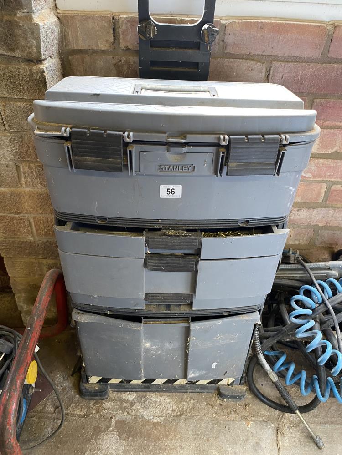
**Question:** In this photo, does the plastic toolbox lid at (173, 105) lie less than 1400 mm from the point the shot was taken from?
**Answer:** yes

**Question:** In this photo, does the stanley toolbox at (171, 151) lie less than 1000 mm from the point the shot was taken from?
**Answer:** yes

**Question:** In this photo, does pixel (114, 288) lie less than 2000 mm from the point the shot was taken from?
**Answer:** yes

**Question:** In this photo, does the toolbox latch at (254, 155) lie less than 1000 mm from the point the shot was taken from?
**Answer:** yes

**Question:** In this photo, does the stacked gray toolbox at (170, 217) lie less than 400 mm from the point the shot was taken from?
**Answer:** no

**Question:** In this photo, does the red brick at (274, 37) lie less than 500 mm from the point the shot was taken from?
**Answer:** no

